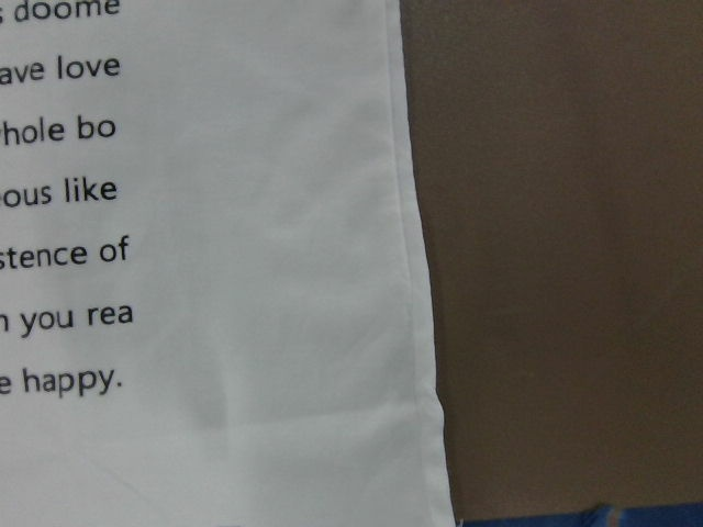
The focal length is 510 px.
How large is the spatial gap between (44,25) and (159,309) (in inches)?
4.43

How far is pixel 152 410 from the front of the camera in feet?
0.60

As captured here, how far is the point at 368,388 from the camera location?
0.595 ft

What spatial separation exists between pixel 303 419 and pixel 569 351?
99mm

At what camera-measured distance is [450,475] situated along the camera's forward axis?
18.2cm

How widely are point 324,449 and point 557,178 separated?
129 millimetres

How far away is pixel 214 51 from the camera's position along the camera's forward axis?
0.607 feet

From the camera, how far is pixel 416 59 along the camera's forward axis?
0.610ft

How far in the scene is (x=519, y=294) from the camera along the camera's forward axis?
18.4 cm

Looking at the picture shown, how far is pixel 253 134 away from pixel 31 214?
86mm

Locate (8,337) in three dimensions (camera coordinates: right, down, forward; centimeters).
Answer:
(-12.4, 2.7, 18.3)

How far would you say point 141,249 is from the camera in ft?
0.60

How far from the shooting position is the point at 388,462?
181 mm

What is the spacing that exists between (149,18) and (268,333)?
4.84 inches

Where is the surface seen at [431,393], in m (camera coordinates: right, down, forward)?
(0.028, 0.047, 0.182)

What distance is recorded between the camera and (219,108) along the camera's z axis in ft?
0.60

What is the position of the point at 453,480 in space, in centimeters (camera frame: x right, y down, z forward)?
(3.6, 7.8, 18.2)

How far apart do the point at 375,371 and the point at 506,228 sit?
0.230 feet
